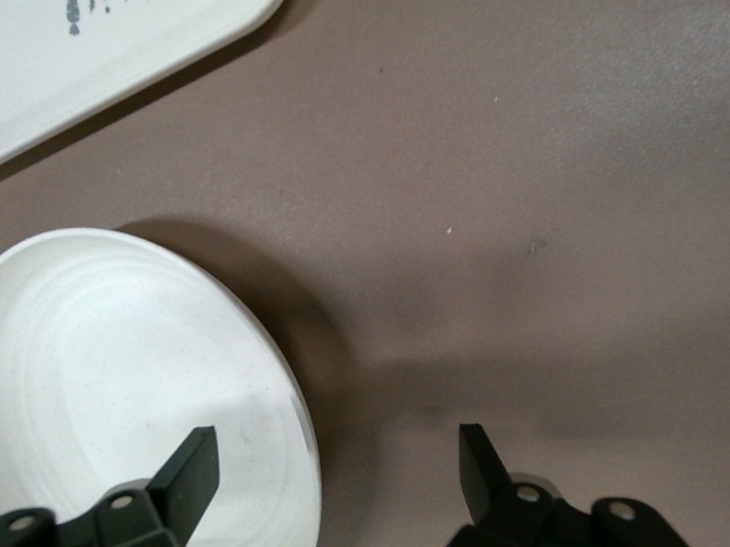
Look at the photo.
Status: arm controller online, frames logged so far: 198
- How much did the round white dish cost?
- I can't tell what the dish cost from the photo.
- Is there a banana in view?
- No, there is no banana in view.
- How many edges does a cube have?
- Twelve edges
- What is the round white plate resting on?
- The round white plate is resting on a brownish surface.
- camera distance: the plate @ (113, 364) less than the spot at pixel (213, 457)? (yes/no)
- No
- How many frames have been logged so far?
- So far, 198 frames have been logged.
